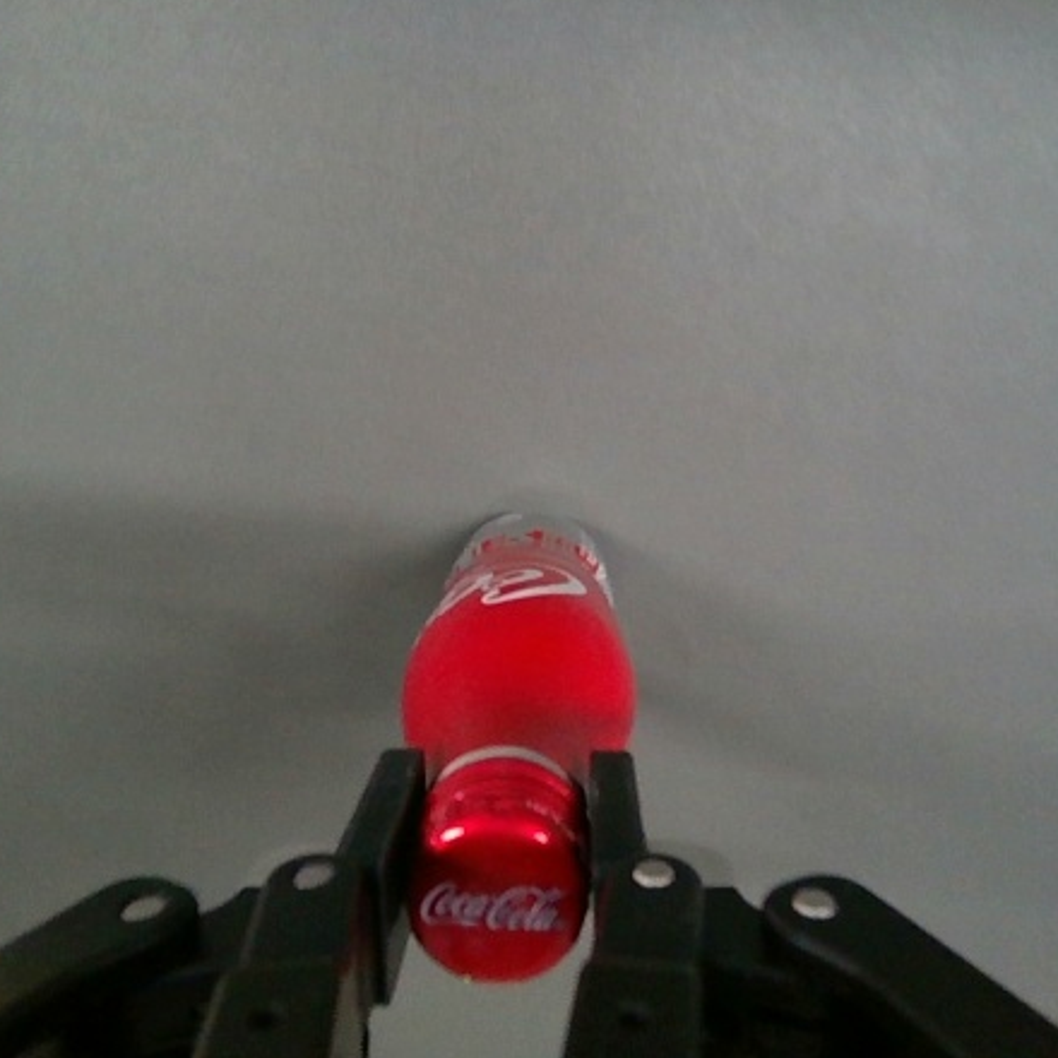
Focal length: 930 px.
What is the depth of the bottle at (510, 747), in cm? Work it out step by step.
Physical span ≈ 3.5 cm
Opposite edges: (421, 747), (619, 747)
Span in the image = 619 - 421 = 198 px
Distance from the camera = focal length · physical span / span in the image = 930 · 3.5 / 198 = 16.4 cm
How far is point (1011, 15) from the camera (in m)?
0.290
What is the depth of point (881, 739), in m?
0.326
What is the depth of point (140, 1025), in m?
0.097
